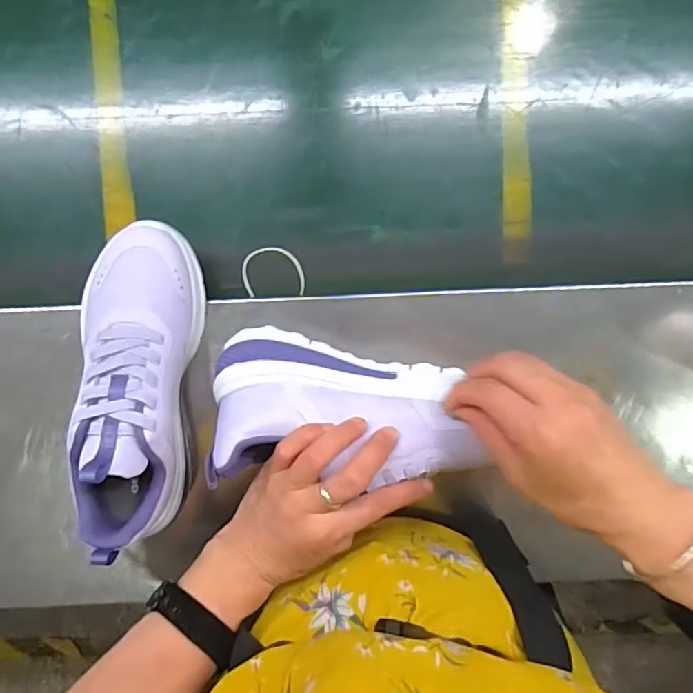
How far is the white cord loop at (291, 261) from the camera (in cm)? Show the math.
Edge pixels: (241, 274), (305, 274)
Actual span across the view ≈ 5.6 cm
Apparent span = 305 - 241 = 64 px
Focal length ≈ 550 px
Depth = focal length · actual span / apparent span = 550 · 5.6 / 64 = 48.1 cm
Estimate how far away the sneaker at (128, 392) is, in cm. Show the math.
Edge pixels: (148, 219), (111, 565)
Actual span across the view ≈ 25.4 cm
Apparent span = √((148 - 111)² + (565 - 219)²) = 348 px
Depth = focal length · actual span / apparent span = 550 · 25.4 / 348 = 40.1 cm
